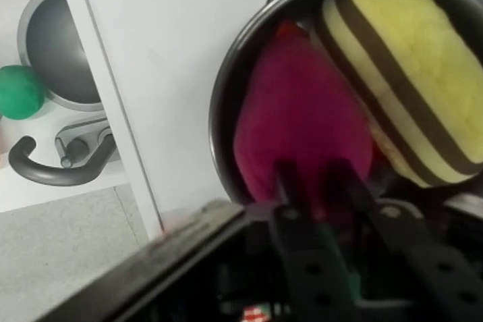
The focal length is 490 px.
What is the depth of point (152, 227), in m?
0.27
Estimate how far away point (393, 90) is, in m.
0.18
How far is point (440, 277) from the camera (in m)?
0.09
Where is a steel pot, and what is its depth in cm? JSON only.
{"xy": [482, 28], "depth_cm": 17.8}
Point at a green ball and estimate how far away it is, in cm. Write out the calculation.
Pixel: (17, 90)
Edges: (2, 67), (31, 115)
Apparent size = sqrt((31 - 2)^2 + (115 - 67)^2) = 56 px
True size: about 6.6 cm
Distance from the camera = focal length * true size / apparent size = 490 * 6.6 / 56 = 57.8 cm
